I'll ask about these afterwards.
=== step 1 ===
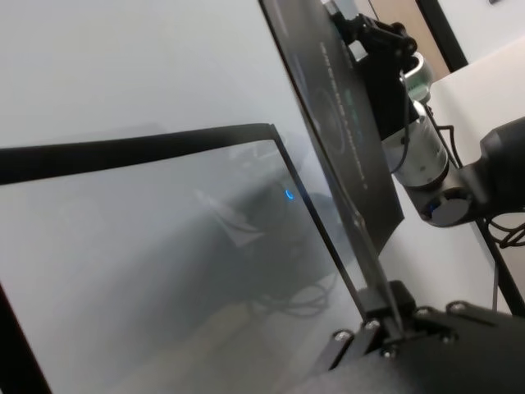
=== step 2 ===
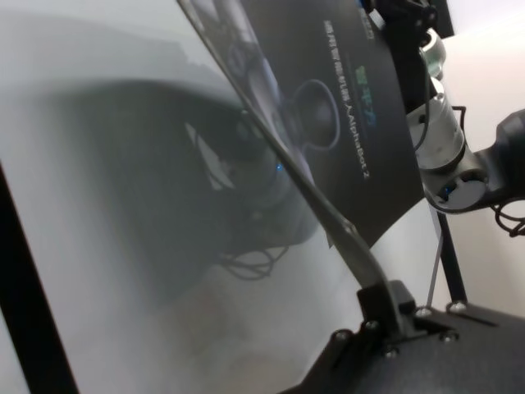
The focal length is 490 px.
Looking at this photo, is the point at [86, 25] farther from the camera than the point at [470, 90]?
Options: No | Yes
No
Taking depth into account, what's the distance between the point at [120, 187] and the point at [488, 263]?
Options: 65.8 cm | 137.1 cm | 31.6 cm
137.1 cm
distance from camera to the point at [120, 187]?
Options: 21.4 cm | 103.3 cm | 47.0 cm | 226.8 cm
21.4 cm
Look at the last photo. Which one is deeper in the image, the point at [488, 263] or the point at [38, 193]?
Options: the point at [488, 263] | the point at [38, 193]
the point at [488, 263]
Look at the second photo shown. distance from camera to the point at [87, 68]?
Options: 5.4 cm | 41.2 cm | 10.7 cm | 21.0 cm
21.0 cm
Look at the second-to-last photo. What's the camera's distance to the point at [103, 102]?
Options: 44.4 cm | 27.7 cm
27.7 cm
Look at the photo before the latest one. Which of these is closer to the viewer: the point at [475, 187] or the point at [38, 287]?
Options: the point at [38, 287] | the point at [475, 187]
the point at [38, 287]
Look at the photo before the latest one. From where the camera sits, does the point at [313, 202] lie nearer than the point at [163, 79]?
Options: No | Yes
No
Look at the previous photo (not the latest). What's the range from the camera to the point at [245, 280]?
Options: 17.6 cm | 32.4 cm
32.4 cm
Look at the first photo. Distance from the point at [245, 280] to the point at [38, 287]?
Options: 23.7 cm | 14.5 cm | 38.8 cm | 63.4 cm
14.5 cm
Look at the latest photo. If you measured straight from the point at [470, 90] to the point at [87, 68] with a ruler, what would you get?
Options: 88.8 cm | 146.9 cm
146.9 cm
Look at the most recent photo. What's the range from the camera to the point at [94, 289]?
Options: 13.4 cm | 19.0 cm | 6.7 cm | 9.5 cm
19.0 cm
